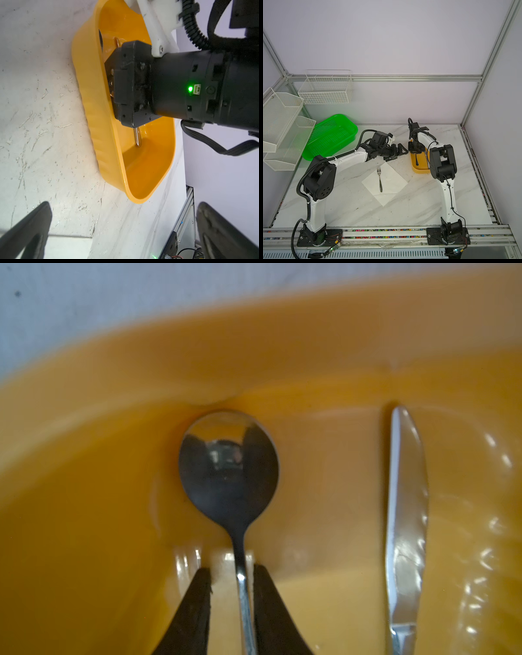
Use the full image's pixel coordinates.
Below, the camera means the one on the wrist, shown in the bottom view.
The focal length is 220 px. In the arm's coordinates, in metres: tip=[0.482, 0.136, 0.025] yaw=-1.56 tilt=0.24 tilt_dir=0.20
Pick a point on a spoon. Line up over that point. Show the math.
Spoon: at (228, 466)
Where the gripper would land: (226, 578)
Offset right in the picture: about 0.002 m
Offset up in the picture: about 0.048 m
Picture right, in the arm's axes = (cos(yaw), sin(yaw)) = (cos(-1.56), sin(-1.56)) = (0.011, -1.000)
Picture up, in the arm's axes = (-sin(yaw), cos(yaw)) = (1.000, 0.011)
Move = offset right * picture right + offset up * picture up = 0.002 * (0.011, -1.000) + 0.048 * (1.000, 0.011) = (0.048, -0.001) m
Goal = tip + move = (0.482, 0.136) + (0.048, -0.001) = (0.530, 0.135) m
Length of the move = sqrt(0.048^2 + (-0.001)^2) = 0.048 m
Lined up already (within 0.02 m)? 0.048 >= 0.02, so no
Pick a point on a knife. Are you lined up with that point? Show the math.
Knife: at (408, 521)
Where the gripper would land: (226, 578)
Offset right in the picture: about 0.072 m
Offset up in the picture: about 0.026 m
Picture right, in the arm's axes = (cos(yaw), sin(yaw)) = (cos(-1.56), sin(-1.56)) = (0.011, -1.000)
Picture up, in the arm's axes = (-sin(yaw), cos(yaw)) = (1.000, 0.011)
Move = offset right * picture right + offset up * picture up = 0.072 * (0.011, -1.000) + 0.026 * (1.000, 0.011) = (0.027, -0.072) m
Goal = tip + move = (0.482, 0.136) + (0.027, -0.072) = (0.509, 0.064) m
Length of the move = sqrt(0.027^2 + (-0.072)^2) = 0.077 m
Lined up (within 0.02 m)? 0.077 >= 0.02, so no
